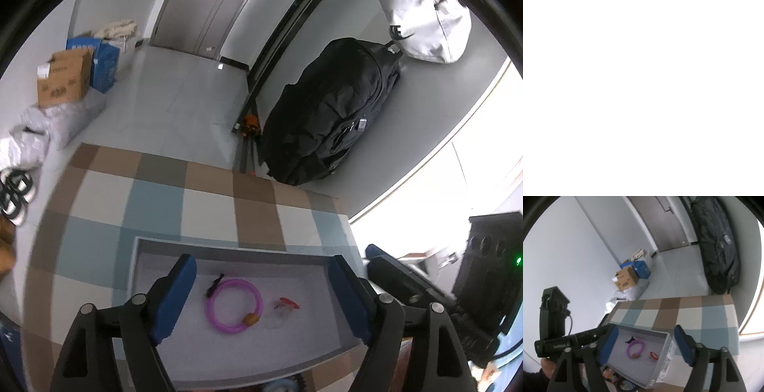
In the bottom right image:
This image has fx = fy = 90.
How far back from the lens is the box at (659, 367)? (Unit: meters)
0.109

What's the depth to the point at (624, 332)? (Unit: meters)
0.241

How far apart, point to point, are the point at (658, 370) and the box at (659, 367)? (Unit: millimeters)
4

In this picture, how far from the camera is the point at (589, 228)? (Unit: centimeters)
92.3

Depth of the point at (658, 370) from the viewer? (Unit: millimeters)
106

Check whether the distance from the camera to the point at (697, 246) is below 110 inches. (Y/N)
Y

